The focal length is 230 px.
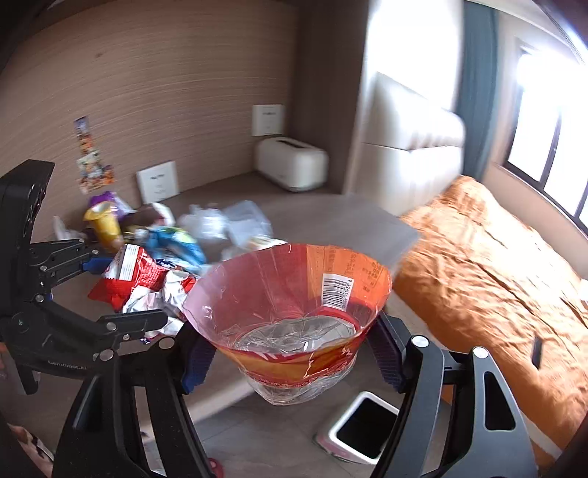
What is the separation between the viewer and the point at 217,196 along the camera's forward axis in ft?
1.57

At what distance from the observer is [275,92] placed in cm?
49.1

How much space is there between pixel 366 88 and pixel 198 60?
35.9 cm

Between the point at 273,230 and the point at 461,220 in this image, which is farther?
the point at 461,220

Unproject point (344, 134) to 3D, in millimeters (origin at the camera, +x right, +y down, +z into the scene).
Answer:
(115, -237, 449)

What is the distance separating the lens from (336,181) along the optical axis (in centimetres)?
52.5

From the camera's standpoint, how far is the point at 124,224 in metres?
0.38

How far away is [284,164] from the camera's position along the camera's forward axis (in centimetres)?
48.5

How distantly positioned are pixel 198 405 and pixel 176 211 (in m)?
0.37

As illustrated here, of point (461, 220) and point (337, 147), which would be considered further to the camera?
point (461, 220)

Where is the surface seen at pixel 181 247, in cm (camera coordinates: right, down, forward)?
(-13.4, 0.7, 24.8)

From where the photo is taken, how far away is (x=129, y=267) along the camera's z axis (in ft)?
0.49

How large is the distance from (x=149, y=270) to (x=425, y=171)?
1092 millimetres

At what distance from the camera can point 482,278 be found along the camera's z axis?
698 mm

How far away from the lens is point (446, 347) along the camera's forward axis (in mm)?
579

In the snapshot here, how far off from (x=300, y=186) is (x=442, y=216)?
0.96 metres

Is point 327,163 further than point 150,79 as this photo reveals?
Yes

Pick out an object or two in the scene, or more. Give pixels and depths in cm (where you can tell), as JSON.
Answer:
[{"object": "purple packet", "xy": [106, 196], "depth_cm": 32.7}, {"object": "yellow cup", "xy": [104, 222], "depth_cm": 26.3}, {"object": "white box", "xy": [292, 163], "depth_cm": 46.7}, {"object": "snack bag", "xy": [143, 279], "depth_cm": 15.8}, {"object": "orange cover", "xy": [489, 264]}, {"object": "white bin", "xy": [362, 425], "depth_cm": 64.6}]
